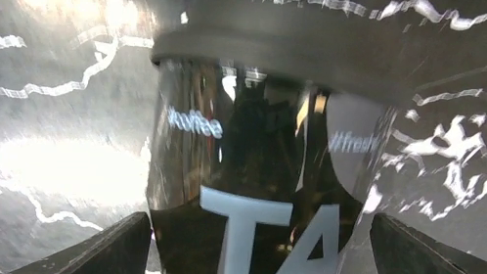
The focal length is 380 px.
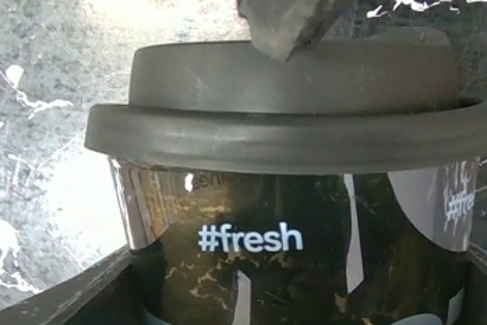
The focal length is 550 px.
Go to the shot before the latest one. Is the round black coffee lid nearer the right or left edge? Right.
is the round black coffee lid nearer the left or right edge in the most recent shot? Right.
